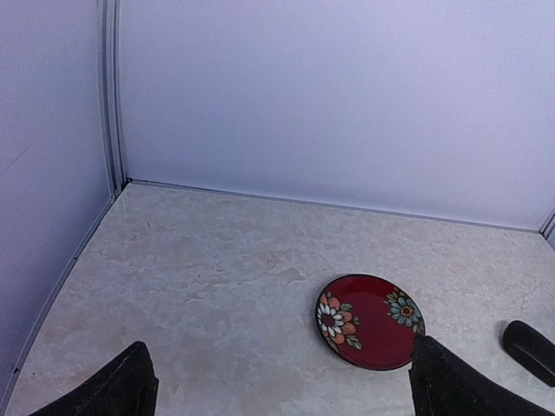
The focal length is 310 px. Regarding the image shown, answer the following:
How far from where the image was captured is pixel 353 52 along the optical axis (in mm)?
455

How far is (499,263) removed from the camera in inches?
21.19

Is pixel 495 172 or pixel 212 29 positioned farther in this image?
pixel 495 172

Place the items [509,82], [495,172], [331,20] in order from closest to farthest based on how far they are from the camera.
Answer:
[331,20]
[509,82]
[495,172]

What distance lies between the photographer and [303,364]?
0.332m

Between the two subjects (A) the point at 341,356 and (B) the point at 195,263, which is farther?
(B) the point at 195,263

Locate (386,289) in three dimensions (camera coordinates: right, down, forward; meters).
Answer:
(0.163, 0.121, 0.433)

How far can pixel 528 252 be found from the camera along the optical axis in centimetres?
59.0

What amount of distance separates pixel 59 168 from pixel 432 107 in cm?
65.2

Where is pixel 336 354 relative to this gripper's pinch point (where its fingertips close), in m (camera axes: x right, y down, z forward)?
(0.072, 0.132, 0.254)

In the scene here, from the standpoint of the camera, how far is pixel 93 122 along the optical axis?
18.33 inches

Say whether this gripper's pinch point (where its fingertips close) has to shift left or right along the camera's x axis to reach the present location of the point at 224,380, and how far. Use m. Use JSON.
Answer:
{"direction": "left", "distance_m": 0.062}

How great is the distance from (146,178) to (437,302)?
0.595 m

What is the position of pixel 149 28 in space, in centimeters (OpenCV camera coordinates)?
(-21.5, -30.1, 41.8)

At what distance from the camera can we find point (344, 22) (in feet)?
1.393

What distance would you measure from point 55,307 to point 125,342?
0.399 ft

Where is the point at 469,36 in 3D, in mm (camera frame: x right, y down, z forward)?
(348, -313, 421)

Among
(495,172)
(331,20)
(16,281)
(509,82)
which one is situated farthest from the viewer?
(495,172)

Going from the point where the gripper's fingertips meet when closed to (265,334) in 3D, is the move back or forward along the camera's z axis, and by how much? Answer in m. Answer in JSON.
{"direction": "forward", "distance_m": 0.267}

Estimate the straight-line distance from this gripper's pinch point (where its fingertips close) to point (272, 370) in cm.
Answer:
26.6

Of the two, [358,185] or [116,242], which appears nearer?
[116,242]

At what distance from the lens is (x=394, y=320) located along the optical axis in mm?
393

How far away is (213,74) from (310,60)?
0.164 metres

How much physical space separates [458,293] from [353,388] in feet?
0.912

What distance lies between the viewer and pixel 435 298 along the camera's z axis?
443mm

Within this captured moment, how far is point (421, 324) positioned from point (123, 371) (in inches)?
16.01

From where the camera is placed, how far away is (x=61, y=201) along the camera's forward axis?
401mm
